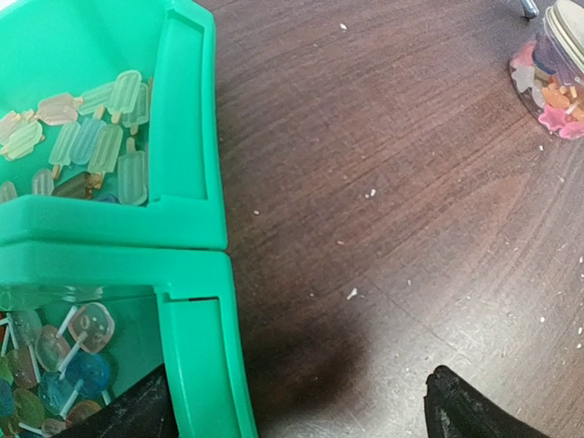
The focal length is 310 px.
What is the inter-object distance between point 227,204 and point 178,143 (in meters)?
0.050

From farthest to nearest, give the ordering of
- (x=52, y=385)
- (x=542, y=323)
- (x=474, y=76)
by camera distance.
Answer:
(x=474, y=76) → (x=542, y=323) → (x=52, y=385)

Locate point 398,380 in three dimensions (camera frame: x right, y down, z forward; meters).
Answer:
(0.045, 0.069, 0.124)

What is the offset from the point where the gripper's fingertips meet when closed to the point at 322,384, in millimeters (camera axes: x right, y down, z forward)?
(9, 15, 30)

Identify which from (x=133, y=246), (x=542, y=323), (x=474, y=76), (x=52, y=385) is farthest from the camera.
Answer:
(x=474, y=76)

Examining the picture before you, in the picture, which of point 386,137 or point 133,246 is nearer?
point 133,246

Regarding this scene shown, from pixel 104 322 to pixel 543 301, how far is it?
0.232 m

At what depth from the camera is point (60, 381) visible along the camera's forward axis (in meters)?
0.108

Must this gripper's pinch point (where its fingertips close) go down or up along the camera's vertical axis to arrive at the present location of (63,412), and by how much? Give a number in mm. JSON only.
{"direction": "down", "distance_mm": 40}

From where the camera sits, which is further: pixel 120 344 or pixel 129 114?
pixel 129 114

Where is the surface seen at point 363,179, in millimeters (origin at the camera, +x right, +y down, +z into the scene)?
(30, -23, 143)

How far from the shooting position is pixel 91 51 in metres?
0.126

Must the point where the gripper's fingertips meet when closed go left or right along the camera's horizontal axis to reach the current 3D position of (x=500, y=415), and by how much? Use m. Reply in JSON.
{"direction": "right", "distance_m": 0.049}

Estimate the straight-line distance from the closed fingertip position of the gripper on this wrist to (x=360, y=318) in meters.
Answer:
0.046

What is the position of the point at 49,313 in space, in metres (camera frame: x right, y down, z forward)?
(-0.126, 0.043, 0.115)

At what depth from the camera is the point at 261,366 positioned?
12.3 cm

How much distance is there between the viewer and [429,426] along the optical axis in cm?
8.4

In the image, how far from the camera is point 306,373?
0.123 m

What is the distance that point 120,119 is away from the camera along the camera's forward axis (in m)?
0.140

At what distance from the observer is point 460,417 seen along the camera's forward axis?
0.220ft

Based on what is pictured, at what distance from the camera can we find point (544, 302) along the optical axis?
0.135 m

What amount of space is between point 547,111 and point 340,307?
0.601 feet

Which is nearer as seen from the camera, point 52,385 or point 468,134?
point 52,385

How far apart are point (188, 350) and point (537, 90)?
227mm

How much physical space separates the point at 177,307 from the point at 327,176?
0.302ft

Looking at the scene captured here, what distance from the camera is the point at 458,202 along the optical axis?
0.471 feet

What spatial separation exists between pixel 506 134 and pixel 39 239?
224mm
